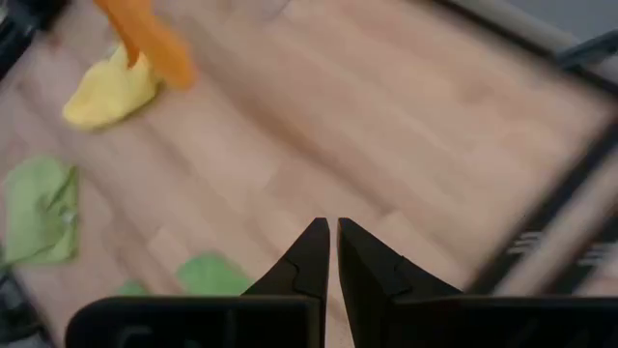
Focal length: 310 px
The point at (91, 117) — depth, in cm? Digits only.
51.5
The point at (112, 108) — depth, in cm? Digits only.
50.7
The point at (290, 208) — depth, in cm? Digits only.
41.9
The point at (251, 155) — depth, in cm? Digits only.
44.9
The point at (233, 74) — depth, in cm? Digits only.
48.3
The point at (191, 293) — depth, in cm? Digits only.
40.7
